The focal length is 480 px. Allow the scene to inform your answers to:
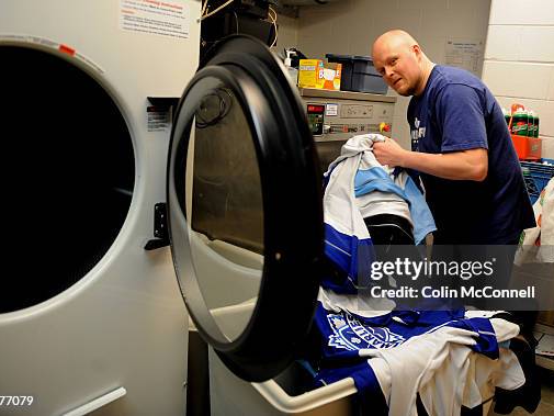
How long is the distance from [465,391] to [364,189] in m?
0.66

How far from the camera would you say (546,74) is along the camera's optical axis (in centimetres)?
241

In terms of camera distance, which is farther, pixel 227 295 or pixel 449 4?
pixel 449 4

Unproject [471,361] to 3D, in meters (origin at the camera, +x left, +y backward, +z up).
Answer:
(-0.54, -1.30, -0.42)

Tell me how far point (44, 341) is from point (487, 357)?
3.74ft

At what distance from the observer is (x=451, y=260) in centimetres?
182

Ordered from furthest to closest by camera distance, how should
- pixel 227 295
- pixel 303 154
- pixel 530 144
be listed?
pixel 530 144, pixel 227 295, pixel 303 154

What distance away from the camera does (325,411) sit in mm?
1151

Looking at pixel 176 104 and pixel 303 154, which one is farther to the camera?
pixel 176 104

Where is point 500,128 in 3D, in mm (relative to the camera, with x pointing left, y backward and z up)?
(-814, -1707, 287)

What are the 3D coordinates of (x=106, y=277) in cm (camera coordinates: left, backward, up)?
(39, -113, -16)

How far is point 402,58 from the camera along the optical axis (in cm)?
174

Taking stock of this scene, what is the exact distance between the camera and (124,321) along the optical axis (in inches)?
46.9

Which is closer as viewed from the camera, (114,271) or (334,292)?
(114,271)

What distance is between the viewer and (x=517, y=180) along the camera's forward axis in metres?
1.75

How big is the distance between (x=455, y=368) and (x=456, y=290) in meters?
0.53

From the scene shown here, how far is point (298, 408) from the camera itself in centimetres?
112

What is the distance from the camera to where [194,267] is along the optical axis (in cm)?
130

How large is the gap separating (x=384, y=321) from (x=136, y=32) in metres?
1.04

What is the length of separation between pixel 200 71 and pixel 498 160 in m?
1.21

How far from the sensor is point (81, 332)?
1114mm

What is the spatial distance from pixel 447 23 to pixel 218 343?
289 cm

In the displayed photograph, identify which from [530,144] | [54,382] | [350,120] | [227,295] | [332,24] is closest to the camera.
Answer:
[54,382]
